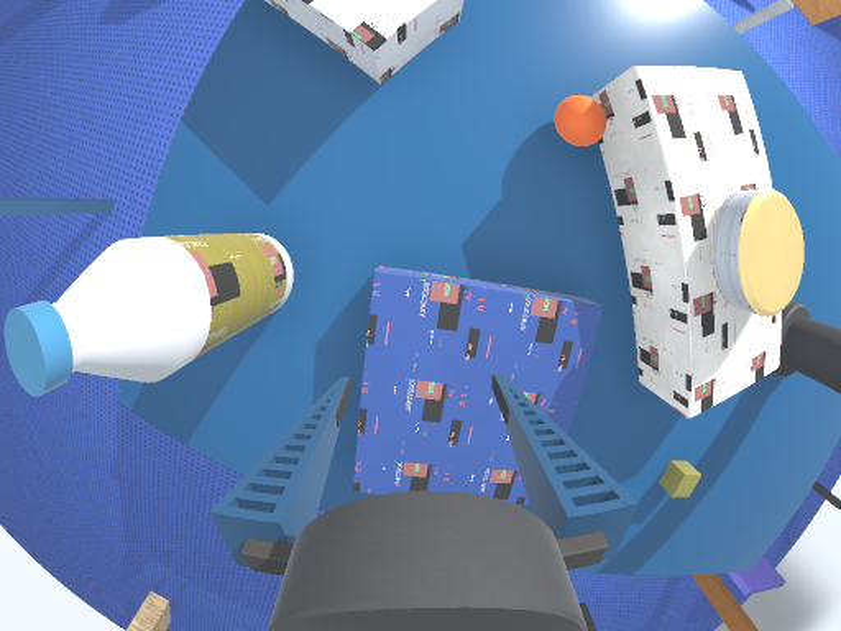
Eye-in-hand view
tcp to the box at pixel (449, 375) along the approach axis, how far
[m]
0.068
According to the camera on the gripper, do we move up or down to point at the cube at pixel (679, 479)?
down
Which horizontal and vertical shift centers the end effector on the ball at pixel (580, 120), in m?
0.110 to the right, then 0.149 up
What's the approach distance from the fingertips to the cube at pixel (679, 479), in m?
0.072
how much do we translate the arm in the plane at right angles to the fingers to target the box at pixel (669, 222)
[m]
0.162 to the right, then 0.083 up
